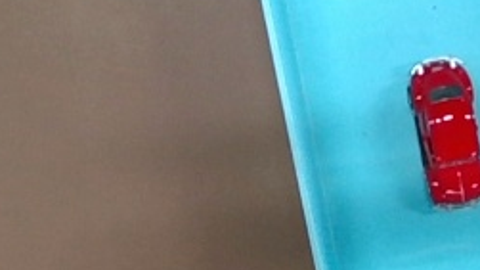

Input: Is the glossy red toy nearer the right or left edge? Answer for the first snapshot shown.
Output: right
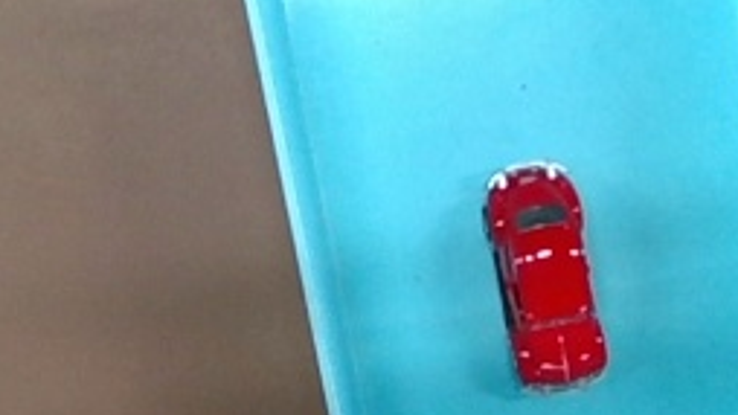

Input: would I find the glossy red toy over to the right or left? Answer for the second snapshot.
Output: right
